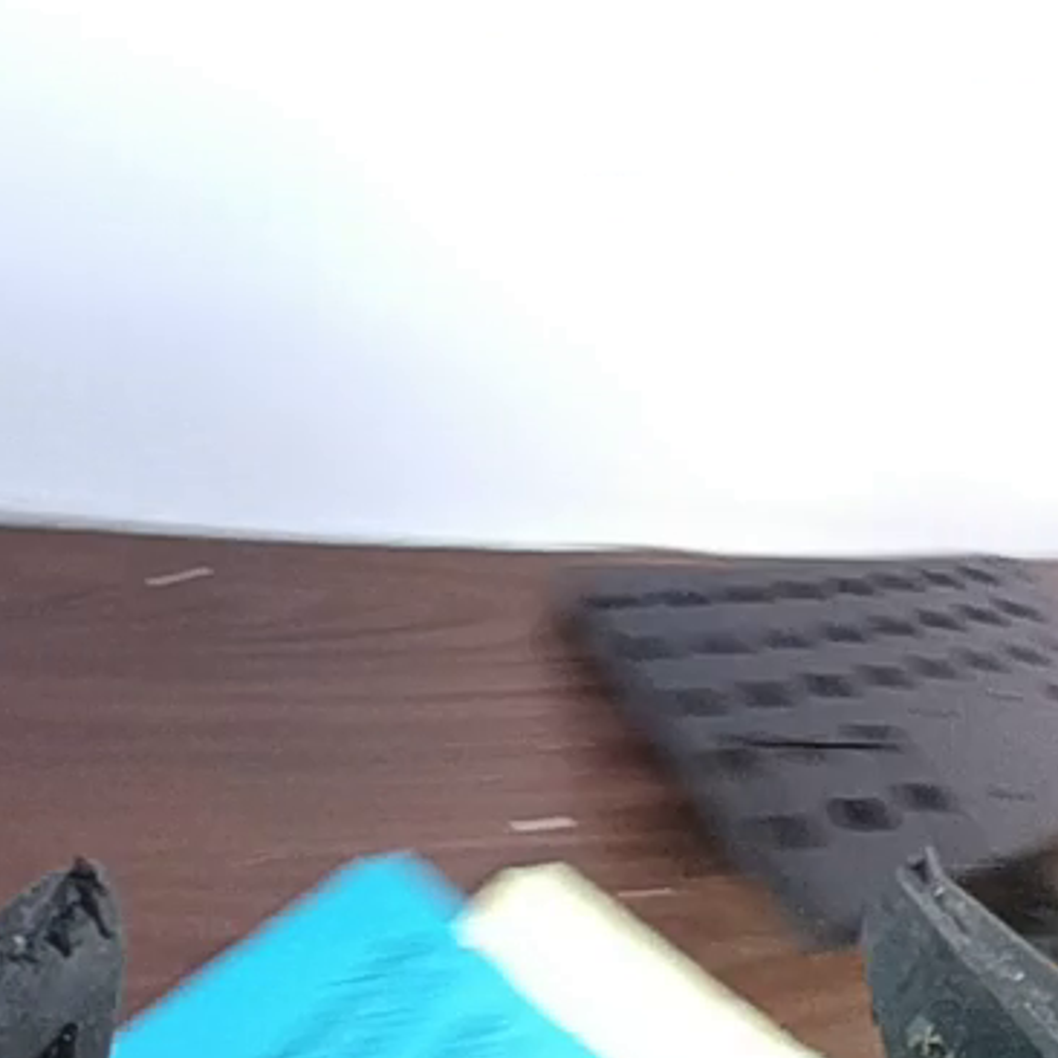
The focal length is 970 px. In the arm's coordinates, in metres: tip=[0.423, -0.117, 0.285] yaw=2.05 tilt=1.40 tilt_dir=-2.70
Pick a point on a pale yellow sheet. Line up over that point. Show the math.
Pale yellow sheet: at (582, 958)
Going straight down, the gripper lands: below the picture
Gap right in the picture ≈ 0.101 m
Gap up in the picture ≈ 0.125 m
Picture right, in the arm's axes = (cos(yaw), sin(yaw)) = (cos(2.05), sin(2.05)) = (-0.461, 0.887)
Picture up, in the arm's axes = (-sin(yaw), cos(yaw)) = (-0.887, -0.461)
Move = gap right × picture right + gap up × picture up = 0.101 × (-0.461, 0.887) + 0.125 × (-0.887, -0.461) = (-0.157, 0.032) m
Goal = tip + move = (0.423, -0.117) + (-0.157, 0.032) = (0.266, -0.085) m
Distance to move = √((-0.157)² + 0.032²) = 0.160 m
Lined up before the move (within 0.02 m)? 0.160 ≥ 0.02, so no
